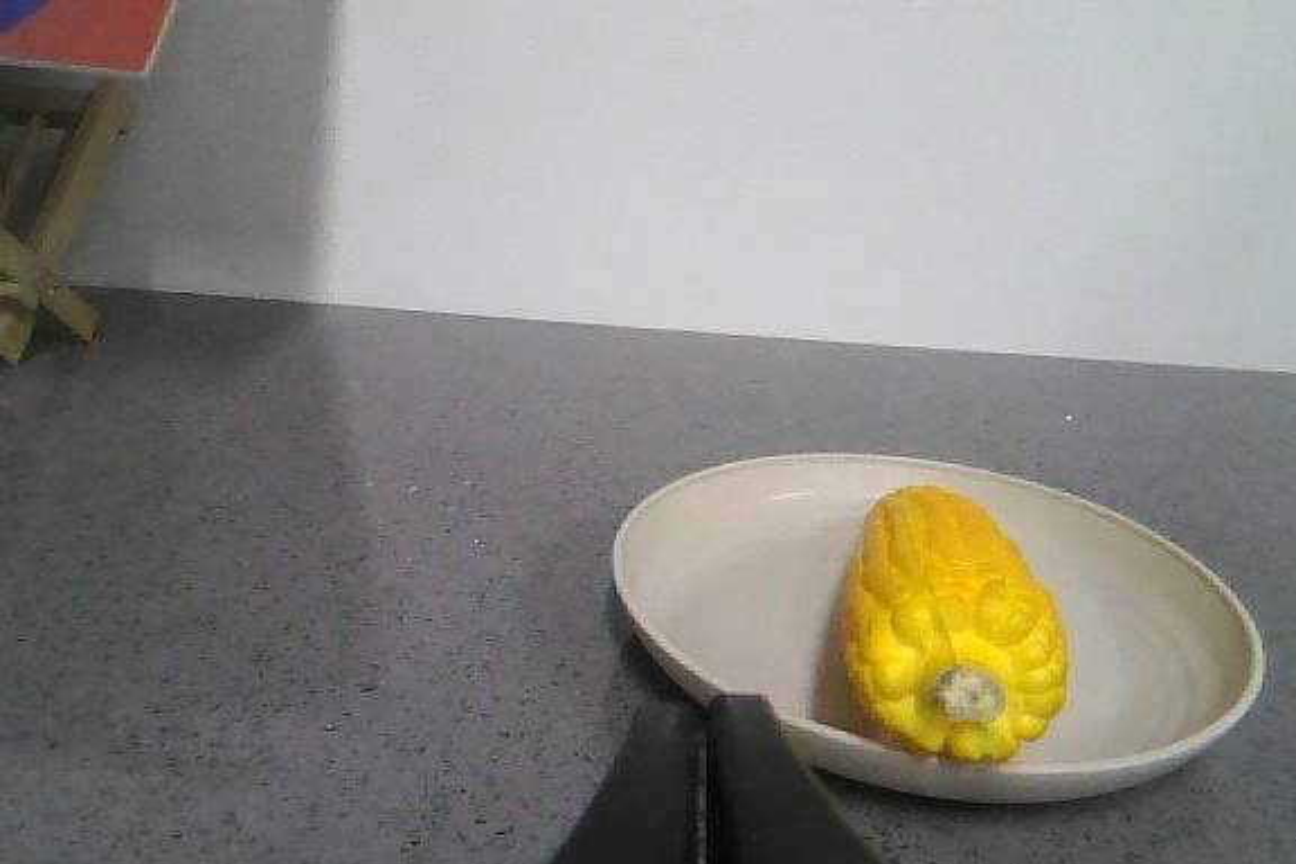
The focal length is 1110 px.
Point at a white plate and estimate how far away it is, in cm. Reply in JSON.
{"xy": [732, 556], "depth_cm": 38.1}
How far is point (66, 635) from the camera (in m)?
0.330
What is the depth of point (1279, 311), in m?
0.682
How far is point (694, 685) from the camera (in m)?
0.299
